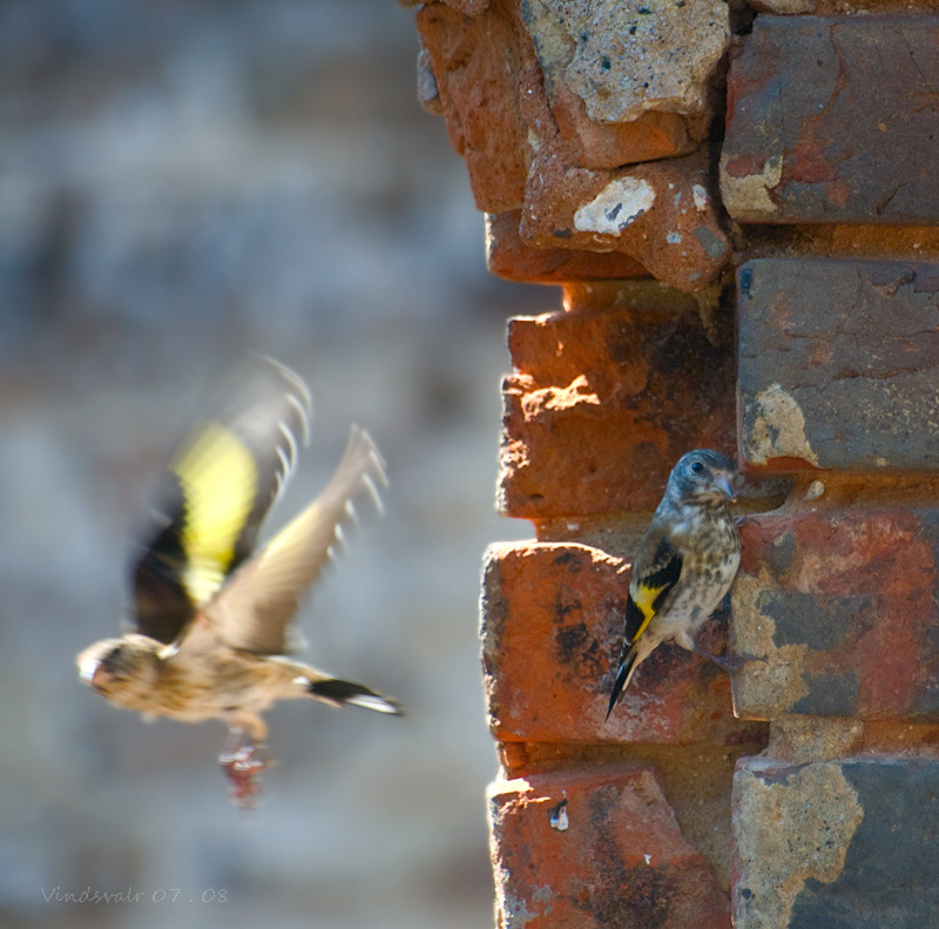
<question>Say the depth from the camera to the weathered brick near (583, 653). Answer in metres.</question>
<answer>0.726 m</answer>
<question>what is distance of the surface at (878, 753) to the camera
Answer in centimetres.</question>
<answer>67.3 cm</answer>
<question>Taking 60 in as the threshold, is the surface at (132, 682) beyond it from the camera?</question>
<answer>no</answer>
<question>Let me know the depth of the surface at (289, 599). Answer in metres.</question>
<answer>0.913 m</answer>
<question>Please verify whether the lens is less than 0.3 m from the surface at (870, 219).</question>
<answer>no</answer>
